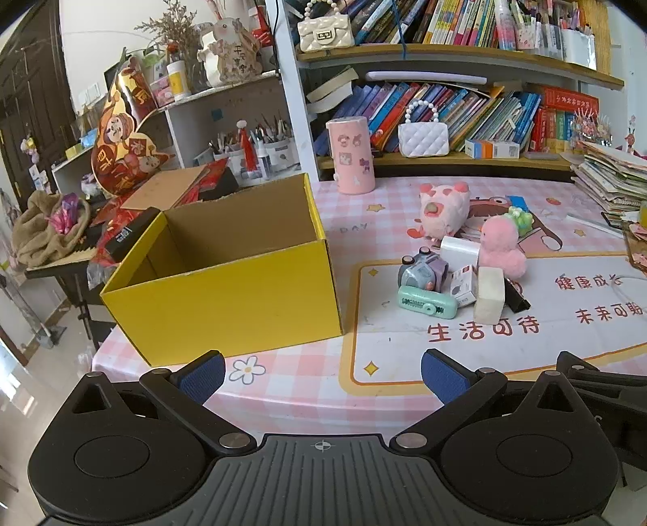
I'm wondering how far the mint-green plastic case at column 427, row 308 is from the white block at column 489, row 300.

2.8 in

Which one's nearer, the spot at column 193, row 242 or the pink checked tablecloth at column 307, row 389?

the pink checked tablecloth at column 307, row 389

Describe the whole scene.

A yellow box sits on a table with a pink checked cloth, beside a cluster of small items such as pink toys, a teal case and pale blocks. Behind the table are shelves packed with books and two small white handbags, with more clutter off to the left. Black gripper jaws with blue pads are visible along the bottom edge.

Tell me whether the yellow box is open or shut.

The yellow box is open at the top.

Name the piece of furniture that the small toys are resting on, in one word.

Table

